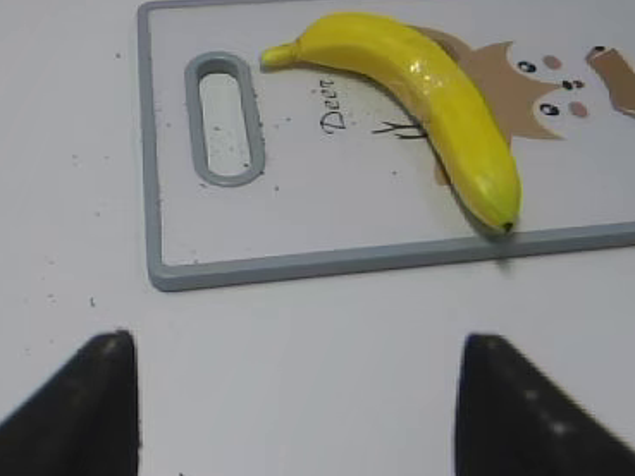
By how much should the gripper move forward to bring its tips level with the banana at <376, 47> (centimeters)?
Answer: ~39 cm.
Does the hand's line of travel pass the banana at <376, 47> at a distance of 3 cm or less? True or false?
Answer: False.
